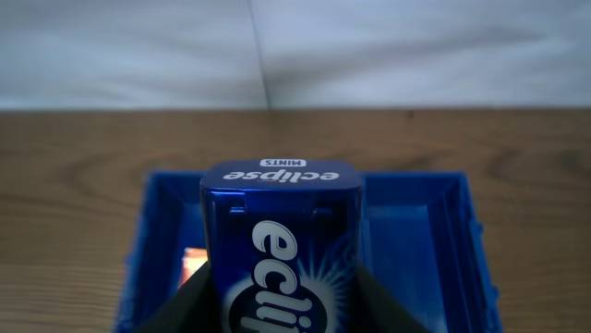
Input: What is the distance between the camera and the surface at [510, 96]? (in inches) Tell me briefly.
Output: It's roughly 15.2 inches from the lens.
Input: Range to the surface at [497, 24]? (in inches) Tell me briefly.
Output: 11.1 inches.
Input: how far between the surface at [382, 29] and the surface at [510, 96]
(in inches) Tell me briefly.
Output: 8.6 inches
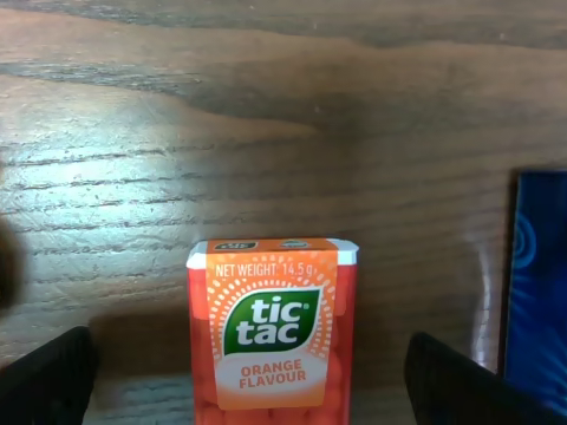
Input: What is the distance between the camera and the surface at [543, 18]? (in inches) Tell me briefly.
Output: It's roughly 4.3 inches from the lens.
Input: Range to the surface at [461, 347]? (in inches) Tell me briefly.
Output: 4.5 inches.
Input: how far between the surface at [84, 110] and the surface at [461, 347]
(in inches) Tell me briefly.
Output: 4.8 inches
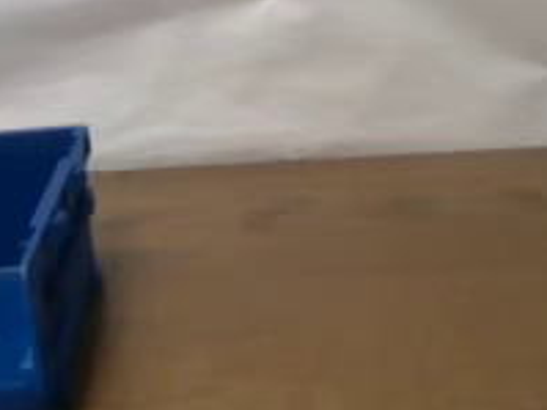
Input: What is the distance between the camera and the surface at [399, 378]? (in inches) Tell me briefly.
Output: It's roughly 15.9 inches from the lens.
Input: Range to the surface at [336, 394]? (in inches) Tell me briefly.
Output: 15.5 inches.
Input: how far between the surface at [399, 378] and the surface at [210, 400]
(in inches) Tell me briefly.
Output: 3.4 inches
